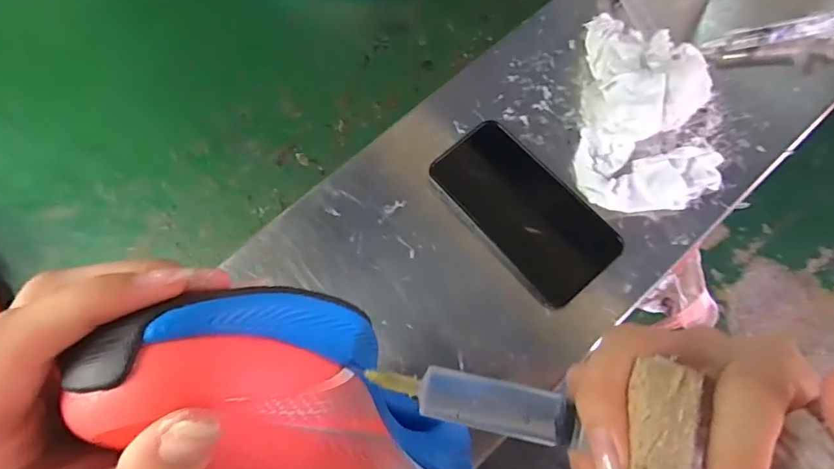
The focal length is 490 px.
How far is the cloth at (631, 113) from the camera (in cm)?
37.8
